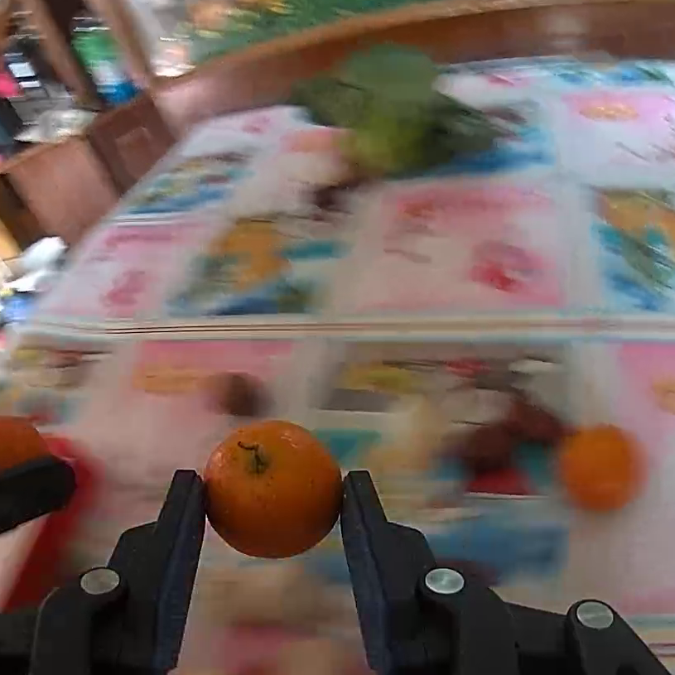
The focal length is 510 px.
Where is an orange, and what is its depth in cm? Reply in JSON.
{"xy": [275, 485], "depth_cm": 11.3}
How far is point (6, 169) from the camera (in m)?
1.498
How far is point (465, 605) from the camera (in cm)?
7.1
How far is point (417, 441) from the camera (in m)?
0.215
